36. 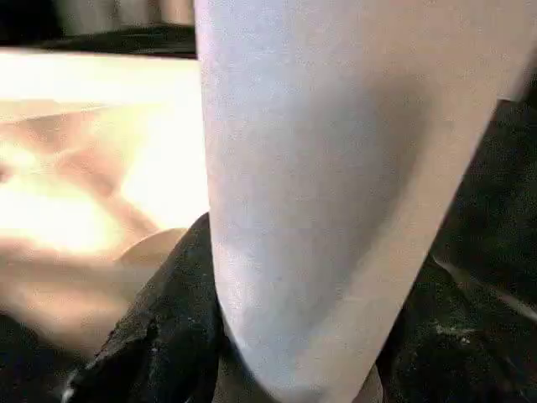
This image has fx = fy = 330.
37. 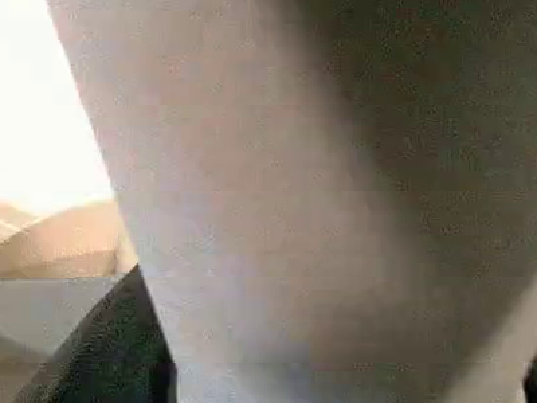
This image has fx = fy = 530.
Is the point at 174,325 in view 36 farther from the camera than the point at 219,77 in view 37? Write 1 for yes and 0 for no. 1
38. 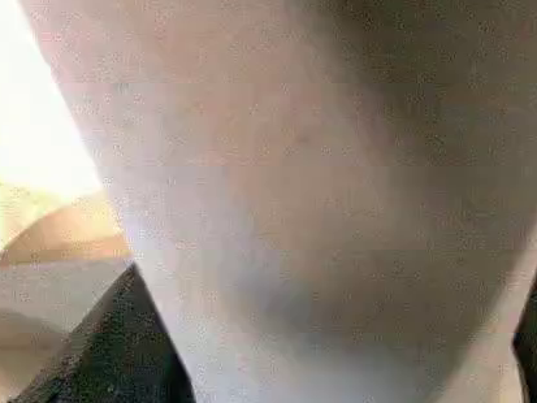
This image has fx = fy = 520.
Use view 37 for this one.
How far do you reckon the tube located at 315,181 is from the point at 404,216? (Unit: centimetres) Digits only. 0.8
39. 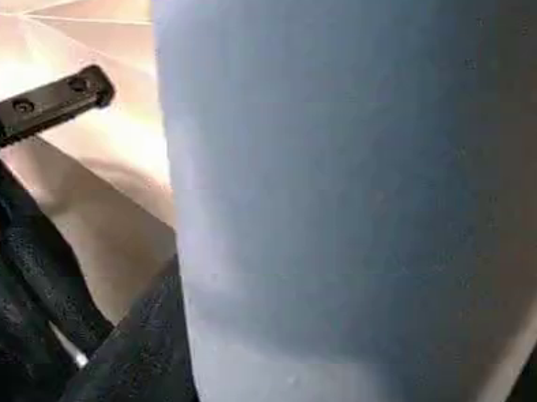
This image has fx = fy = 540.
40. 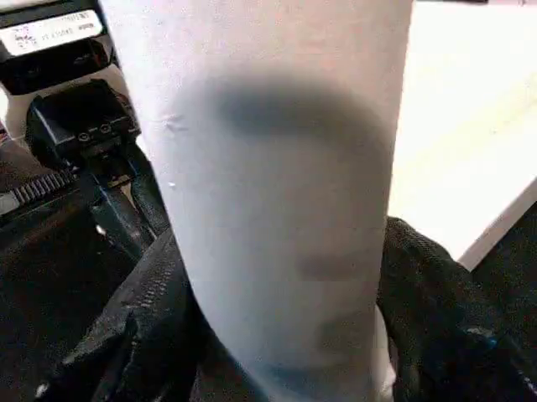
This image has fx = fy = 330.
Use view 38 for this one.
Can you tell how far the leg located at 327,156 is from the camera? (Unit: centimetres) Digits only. 4.4
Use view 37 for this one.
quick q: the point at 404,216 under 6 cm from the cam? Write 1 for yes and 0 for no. 1
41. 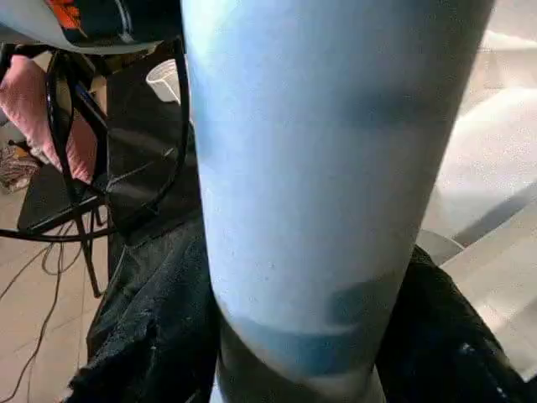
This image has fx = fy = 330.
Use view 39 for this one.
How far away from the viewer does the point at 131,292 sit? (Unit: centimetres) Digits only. 21.8
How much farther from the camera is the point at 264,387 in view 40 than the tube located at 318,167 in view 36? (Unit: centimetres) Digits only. 2.7
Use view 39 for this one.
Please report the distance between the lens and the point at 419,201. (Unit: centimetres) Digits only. 4.7
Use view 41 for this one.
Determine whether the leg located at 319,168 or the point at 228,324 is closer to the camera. leg located at 319,168
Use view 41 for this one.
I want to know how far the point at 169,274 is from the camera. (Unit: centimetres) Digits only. 7.2
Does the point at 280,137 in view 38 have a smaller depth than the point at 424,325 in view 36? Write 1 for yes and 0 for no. 1
